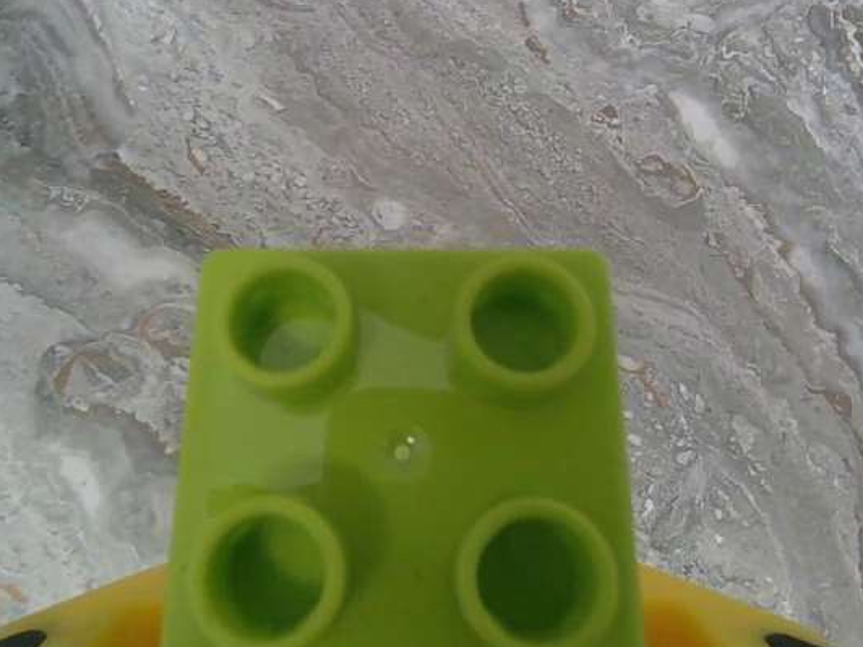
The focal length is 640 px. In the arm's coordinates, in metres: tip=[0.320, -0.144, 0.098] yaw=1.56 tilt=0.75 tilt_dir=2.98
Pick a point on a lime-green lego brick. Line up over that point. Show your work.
Lime-green lego brick: at (409, 484)
Going straight down, the gripper lands at: (360, 547)
Gap right in the image ≈ -0.006 m, ignoring height (the point only appears right of the landing spot because of the viewpoint)
Gap up in the image ≈ 0.010 m
Image right, in the arm's axes = (cos(yaw), sin(yaw)) = (cos(1.56), sin(1.56)) = (0.011, 1.000)
Image up, in the arm's axes = (-sin(yaw), cos(yaw)) = (-1.000, 0.011)
Move = gap right × image right + gap up × image up = -0.006 × (0.011, 1.000) + 0.010 × (-1.000, 0.011) = (-0.010, -0.006) m
Target = tip + move = (0.320, -0.144) + (-0.010, -0.006) = (0.310, -0.150) m
Length of the move = √((-0.010)² + (-0.006)²) = 0.012 m
Lined up before the move (within 0.02 m)? 0.012 < 0.02, so yes
